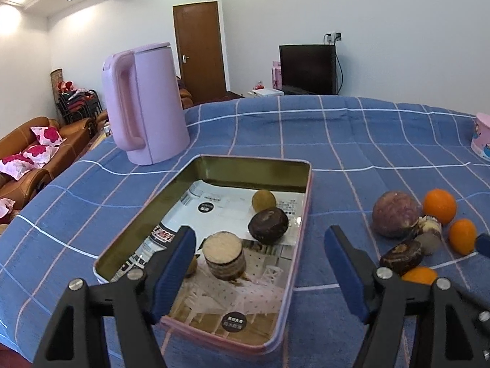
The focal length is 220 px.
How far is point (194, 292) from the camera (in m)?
0.161
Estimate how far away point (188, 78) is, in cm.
382.8
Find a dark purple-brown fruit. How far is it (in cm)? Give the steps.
Location: (268, 225)
Edges: (255, 238), (283, 211)
Apparent span = sqrt((283 - 255)**2 + (238 - 211)**2) = 39 px
Real span ~ 3.7 cm
Depth = focal length * real span / apparent span = 220 * 3.7 / 39 = 20.9 cm
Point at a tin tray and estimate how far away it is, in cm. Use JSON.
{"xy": [240, 315], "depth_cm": 14.3}
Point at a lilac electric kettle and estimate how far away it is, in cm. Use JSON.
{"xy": [139, 80], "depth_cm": 30.3}
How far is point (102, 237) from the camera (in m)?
0.214
